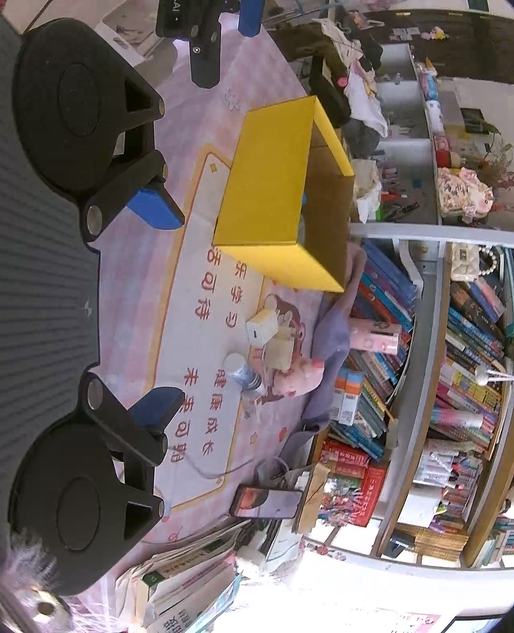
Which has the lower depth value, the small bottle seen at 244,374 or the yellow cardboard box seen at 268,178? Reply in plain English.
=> It looks like the yellow cardboard box is nearer.
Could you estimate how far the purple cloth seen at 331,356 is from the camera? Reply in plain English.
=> Looks like 70 cm.
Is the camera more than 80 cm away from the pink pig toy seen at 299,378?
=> No
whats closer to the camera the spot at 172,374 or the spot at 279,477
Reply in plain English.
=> The spot at 172,374, by the look of it.
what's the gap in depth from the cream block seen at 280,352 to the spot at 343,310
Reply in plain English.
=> Approximately 18 cm.
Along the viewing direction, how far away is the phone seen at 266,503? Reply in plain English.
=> Around 50 cm.
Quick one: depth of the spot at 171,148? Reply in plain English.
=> The depth is 30 cm.
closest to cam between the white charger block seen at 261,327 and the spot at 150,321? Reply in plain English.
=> Should be the spot at 150,321.
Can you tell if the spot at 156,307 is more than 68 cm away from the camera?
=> No
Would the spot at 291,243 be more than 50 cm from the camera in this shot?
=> No
